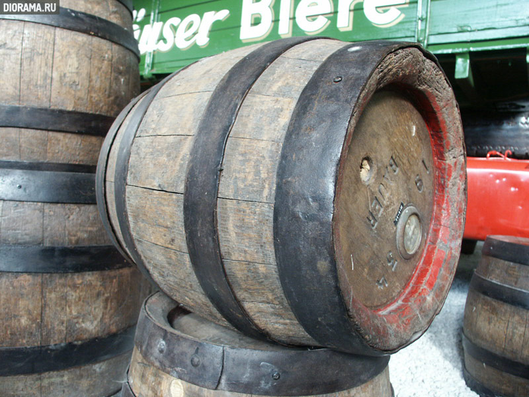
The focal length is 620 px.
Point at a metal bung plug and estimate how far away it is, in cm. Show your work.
Location: (408, 232)
Edges: (407, 259), (410, 205)
Apparent size = √((410 − 407)² + (259 − 205)²) = 54 px
True size ≈ 6.5 cm
Depth = focal length × true size / apparent size = 620 × 6.5 / 54 = 74.6 cm
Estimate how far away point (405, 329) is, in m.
0.69
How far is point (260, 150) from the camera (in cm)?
61.0
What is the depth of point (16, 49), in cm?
96.1
